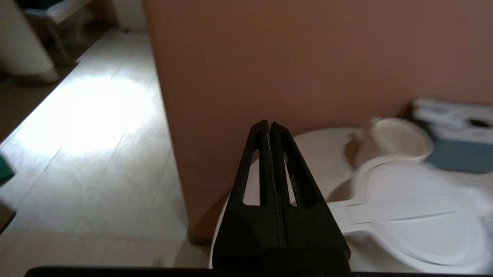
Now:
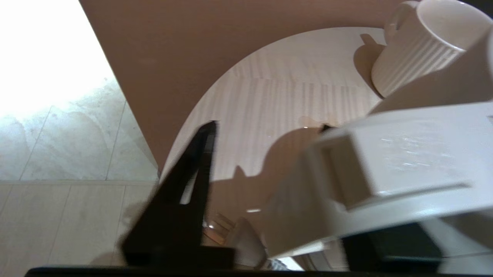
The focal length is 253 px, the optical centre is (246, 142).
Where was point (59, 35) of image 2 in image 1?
[119, 112]
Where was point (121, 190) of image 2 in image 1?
[154, 246]
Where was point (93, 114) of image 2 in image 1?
[137, 176]
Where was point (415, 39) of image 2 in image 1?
[375, 144]
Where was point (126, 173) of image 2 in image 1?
[159, 230]
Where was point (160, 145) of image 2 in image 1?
[194, 206]
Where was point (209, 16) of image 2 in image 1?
[244, 119]
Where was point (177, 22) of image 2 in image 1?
[222, 121]
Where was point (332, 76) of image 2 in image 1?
[327, 163]
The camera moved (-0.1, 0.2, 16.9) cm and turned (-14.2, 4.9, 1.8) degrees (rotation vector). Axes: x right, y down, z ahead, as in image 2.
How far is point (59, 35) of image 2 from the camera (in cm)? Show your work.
Same point in image 1: (119, 112)
Lens distortion: small
Without the rotation = (119, 112) rotated by (14.2, -4.9, -1.8) degrees = (79, 47)
Shift in x = 79 - 59 = 20 px
Pixels from centre = 79 - 246 = -167 px
Depth = (focal length · move right - pixels from centre · move ahead) / shift = (253 · (-0.1) - (-167) · 16.9) / 20 = (-25.3 - (-2822.3)) / 20 = 2797 / 20 = 139.8 cm
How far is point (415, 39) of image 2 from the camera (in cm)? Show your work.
Same point in image 1: (375, 144)
Lens distortion: small
Without the rotation = (375, 144) rotated by (14.2, -4.9, -1.8) degrees = (351, 78)
Shift in x = 351 - 415 = -64 px
Pixels from centre = 351 - 246 = 105 px
Depth = (focal length · move right - pixels from centre · move ahead) / shift = (253 · (-0.1) - 105 · 16.9) / (-64) = (-25.3 - 1774.5) / (-64) = -1799.8 / (-64) = 28.1 cm
